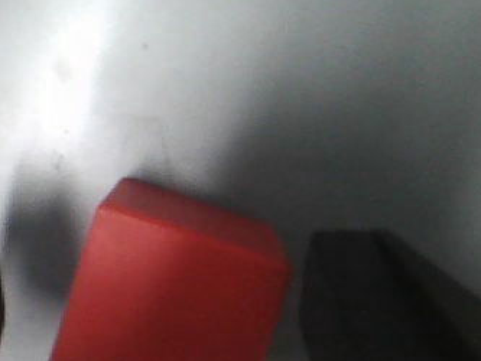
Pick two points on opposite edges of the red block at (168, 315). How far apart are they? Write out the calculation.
Physical span ≈ 3.5 cm
Edges: (73, 284), (267, 348)
Span in pixels = sqrt((267 - 73)^2 + (348 - 284)^2) = 204 px
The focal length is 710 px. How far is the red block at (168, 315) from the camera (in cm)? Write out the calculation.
Distance = focal length * physical span / span in pixels = 710 * 3.5 / 204 = 12.2 cm
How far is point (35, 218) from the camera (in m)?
0.166
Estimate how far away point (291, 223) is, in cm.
16.0
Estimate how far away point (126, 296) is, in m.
0.126
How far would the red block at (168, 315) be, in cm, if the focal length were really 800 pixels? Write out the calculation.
Distance = focal length * physical span / span in pixels = 800 * 3.5 / 204 = 13.7 cm
